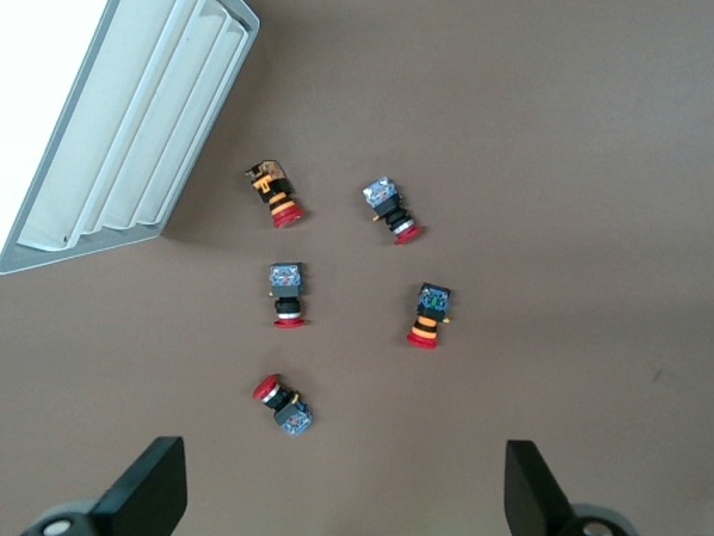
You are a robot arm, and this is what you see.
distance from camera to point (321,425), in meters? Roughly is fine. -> 0.71
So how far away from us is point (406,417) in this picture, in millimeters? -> 702
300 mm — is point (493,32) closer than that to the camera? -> No
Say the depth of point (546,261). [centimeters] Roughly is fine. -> 66
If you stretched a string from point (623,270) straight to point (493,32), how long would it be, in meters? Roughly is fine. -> 0.32
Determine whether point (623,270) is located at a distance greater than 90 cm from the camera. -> No
